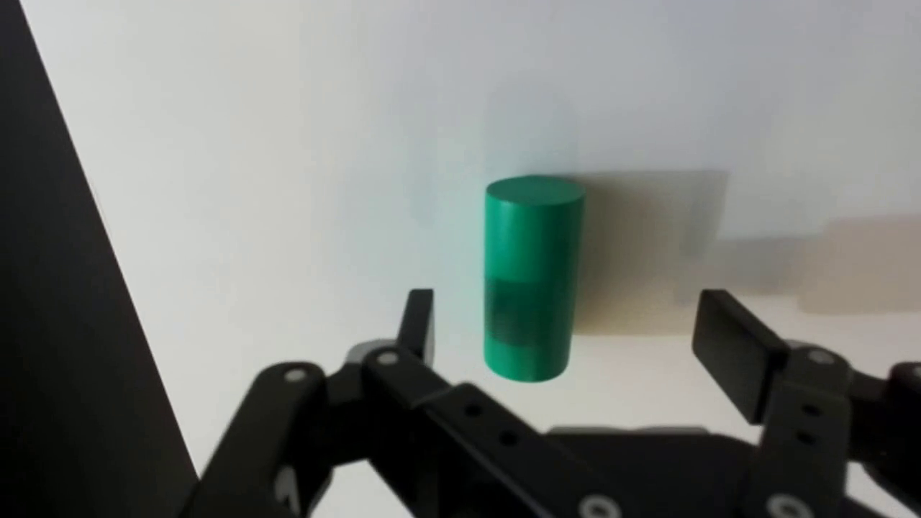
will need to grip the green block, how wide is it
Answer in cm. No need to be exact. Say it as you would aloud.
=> three centimetres
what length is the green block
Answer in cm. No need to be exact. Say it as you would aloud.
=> six centimetres
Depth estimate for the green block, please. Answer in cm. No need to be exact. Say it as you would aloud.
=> fifteen centimetres
